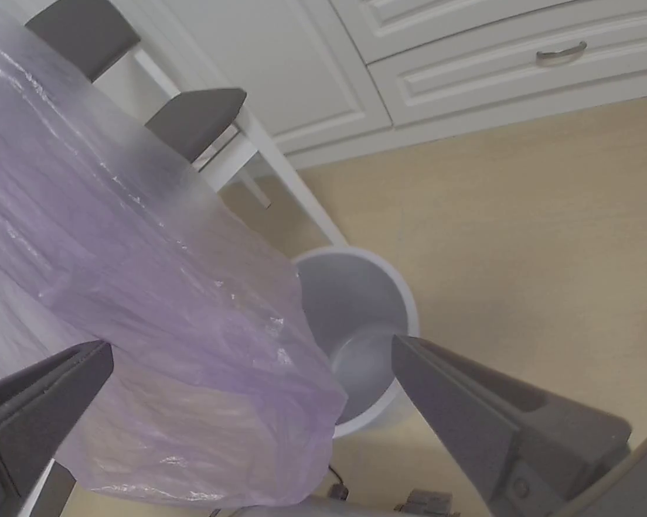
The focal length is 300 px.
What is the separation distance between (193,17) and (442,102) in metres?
0.598

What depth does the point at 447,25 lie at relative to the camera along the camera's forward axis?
0.459m

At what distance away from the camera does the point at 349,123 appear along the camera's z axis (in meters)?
0.727

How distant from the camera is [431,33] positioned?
0.480 m

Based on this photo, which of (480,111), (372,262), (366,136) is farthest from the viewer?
(366,136)

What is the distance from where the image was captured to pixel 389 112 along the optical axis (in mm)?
676

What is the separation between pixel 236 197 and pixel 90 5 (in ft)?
2.470

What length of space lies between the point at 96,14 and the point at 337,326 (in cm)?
80.2

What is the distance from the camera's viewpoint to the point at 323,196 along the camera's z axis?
0.824 m

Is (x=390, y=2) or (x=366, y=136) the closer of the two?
(x=390, y=2)

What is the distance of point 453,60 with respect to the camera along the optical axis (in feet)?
1.729

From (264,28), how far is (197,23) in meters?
0.165

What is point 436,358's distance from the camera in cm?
8.9

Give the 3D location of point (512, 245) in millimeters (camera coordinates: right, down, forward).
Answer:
(343, -12, 531)

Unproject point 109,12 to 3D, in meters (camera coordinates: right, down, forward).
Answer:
(-0.431, -0.510, 0.392)

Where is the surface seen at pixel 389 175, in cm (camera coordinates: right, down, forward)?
(17.0, -20.0, 75.1)

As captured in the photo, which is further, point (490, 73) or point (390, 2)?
point (490, 73)

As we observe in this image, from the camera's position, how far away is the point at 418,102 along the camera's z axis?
2.080 ft

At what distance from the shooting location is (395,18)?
1.527ft

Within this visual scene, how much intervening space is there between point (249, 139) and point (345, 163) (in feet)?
1.616

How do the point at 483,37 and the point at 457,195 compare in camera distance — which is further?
the point at 457,195

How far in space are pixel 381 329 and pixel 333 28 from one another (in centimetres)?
57.9

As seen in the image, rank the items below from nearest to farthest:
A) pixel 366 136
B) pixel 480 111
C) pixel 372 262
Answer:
pixel 372 262 < pixel 480 111 < pixel 366 136
